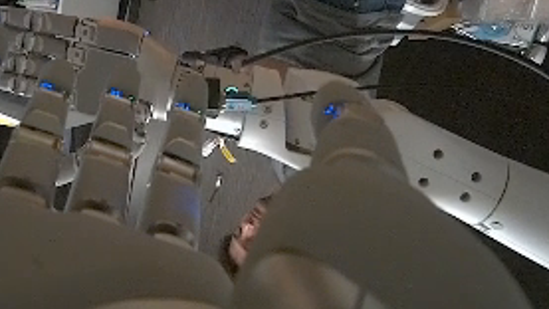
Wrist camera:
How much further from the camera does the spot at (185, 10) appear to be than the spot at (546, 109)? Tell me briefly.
The spot at (185, 10) is farther by 1.6 feet.
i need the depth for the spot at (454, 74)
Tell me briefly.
About 5.6 feet from the camera.
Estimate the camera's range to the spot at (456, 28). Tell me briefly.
It's roughly 5.1 feet from the lens.
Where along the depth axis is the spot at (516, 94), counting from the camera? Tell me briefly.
It's 5.6 feet away.
